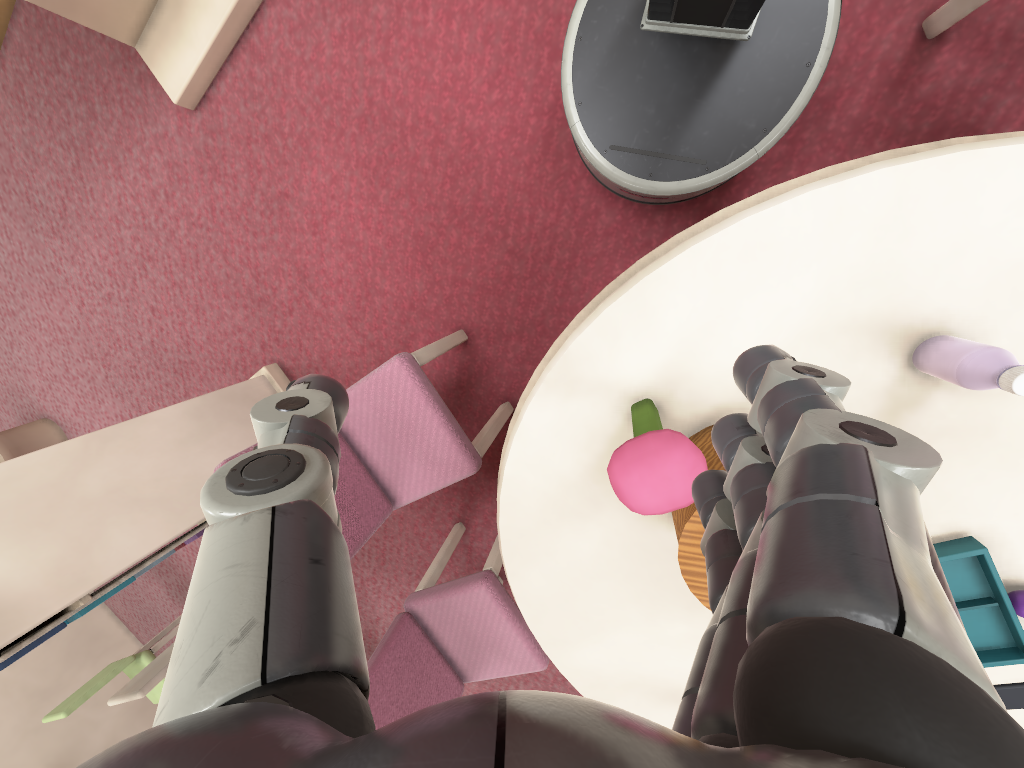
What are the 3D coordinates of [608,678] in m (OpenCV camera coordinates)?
(0.237, 0.722, 0.886)

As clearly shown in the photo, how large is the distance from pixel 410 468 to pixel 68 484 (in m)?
1.023

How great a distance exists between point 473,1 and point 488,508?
6.309 ft

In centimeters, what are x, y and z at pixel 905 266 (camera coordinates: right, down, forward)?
(53.3, -15.9, 48.9)

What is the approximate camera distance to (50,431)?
8.245 feet

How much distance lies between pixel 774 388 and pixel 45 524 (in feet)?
5.674

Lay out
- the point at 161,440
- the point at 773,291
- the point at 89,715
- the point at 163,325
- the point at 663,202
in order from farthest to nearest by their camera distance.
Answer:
the point at 89,715
the point at 163,325
the point at 161,440
the point at 663,202
the point at 773,291

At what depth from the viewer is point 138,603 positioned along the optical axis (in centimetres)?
313.3

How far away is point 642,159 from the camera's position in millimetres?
935

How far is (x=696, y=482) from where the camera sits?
6.55 inches

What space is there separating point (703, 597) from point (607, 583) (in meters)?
0.299

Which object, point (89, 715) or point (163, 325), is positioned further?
point (89, 715)

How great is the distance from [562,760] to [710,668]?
6.3 cm

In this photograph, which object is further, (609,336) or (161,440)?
(161,440)

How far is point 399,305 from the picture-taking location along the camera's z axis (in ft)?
5.072

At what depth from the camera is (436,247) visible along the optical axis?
1.422 meters

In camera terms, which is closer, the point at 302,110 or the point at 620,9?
the point at 620,9

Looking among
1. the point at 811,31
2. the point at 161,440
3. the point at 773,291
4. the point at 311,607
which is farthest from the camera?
the point at 161,440

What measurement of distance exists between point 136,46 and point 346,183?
3.093 ft

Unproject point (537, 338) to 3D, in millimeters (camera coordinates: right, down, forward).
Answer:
(101, -180, 1433)

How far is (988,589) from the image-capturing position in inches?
23.04

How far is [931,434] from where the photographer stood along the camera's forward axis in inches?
21.41

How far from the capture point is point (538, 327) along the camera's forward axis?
1.418 metres
